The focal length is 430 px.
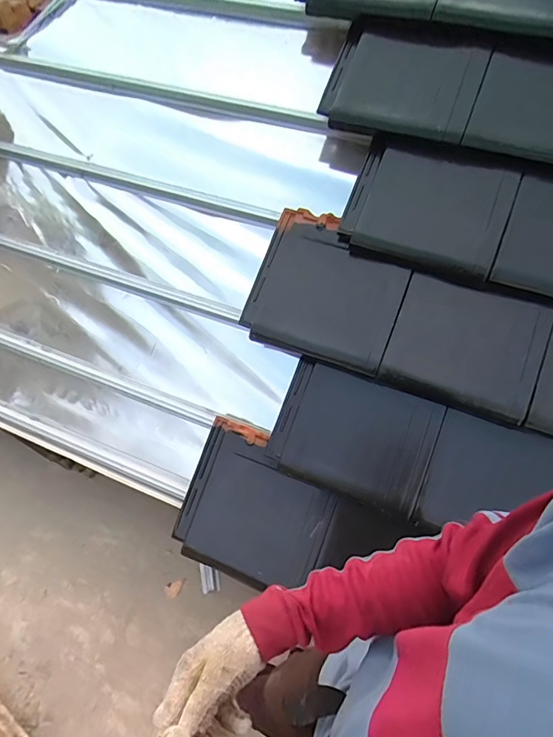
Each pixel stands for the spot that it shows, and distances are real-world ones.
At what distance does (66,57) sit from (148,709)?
2032 millimetres

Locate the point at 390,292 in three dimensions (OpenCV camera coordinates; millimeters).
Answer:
(277, -185, 1039)

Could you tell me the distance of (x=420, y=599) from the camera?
41.2 cm

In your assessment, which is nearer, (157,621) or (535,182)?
(535,182)

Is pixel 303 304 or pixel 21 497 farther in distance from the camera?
pixel 21 497

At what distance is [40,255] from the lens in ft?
4.380

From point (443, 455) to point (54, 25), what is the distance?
5.986 ft

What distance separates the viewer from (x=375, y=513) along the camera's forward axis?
0.944 metres

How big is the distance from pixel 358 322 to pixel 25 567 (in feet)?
4.218

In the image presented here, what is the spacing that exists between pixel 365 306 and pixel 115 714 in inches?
48.82

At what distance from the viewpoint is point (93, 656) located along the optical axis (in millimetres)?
1189

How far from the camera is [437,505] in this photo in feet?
4.052

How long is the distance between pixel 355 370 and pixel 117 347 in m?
0.756

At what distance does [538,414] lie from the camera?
35.61 inches

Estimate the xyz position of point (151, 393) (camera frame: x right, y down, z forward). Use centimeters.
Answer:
(-34.4, 6.8, 116.8)

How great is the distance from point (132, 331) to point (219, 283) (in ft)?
1.022

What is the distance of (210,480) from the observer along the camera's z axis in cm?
108.9

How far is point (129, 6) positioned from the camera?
1342 mm

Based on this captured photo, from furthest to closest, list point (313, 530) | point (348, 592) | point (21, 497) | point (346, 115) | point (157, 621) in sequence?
point (21, 497) → point (157, 621) → point (346, 115) → point (313, 530) → point (348, 592)

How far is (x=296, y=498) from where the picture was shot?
3.348 ft

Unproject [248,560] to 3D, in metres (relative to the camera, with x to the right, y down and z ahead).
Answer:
(-0.068, 0.469, 1.039)

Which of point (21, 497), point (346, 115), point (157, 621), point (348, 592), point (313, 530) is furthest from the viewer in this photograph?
point (21, 497)

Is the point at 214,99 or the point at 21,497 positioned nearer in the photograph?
the point at 214,99
